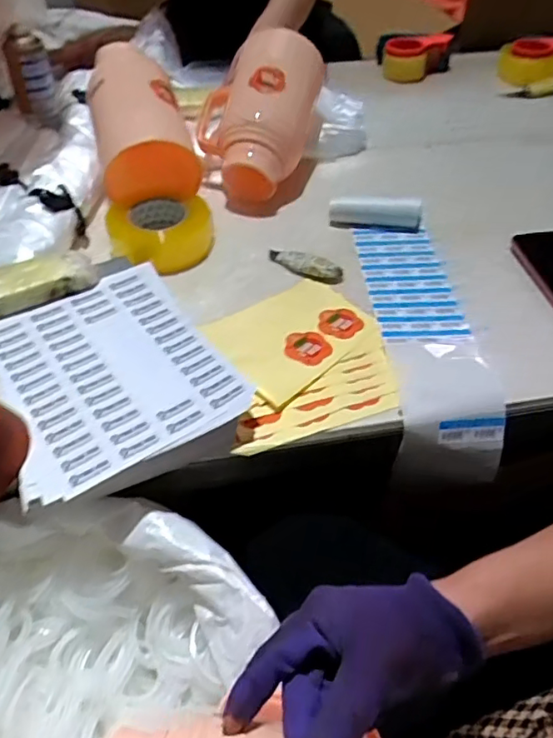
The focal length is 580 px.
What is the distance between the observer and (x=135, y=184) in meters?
0.788

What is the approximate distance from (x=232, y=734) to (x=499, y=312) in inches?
21.81

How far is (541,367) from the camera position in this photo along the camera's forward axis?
25.42 inches

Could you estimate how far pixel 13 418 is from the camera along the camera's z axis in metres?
0.546

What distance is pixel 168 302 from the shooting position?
0.670 meters

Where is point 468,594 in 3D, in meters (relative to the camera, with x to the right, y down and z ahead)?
(0.115, 0.135, 0.348)

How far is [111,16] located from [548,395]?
1.744 meters

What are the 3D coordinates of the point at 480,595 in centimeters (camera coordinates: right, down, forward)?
(12.3, 13.6, 34.9)

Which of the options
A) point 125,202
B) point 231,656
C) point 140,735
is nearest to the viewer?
point 140,735

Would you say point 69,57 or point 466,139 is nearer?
point 466,139

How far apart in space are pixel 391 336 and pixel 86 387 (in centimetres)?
34.3

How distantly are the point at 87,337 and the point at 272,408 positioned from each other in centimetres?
21.7

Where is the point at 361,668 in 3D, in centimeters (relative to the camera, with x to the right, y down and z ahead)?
(4.8, 17.1, 33.2)

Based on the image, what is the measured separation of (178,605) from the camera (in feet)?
1.924

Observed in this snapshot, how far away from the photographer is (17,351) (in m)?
0.616

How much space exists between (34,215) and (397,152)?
61.6 cm

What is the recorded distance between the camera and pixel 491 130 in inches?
42.12

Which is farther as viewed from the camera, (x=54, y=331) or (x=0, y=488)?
(x=54, y=331)

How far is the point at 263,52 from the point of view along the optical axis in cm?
90.9

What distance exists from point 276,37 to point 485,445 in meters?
0.656

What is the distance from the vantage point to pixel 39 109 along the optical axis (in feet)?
3.050

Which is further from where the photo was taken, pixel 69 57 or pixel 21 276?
pixel 69 57

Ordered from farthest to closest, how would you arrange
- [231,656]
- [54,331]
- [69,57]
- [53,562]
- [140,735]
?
[69,57], [54,331], [53,562], [231,656], [140,735]
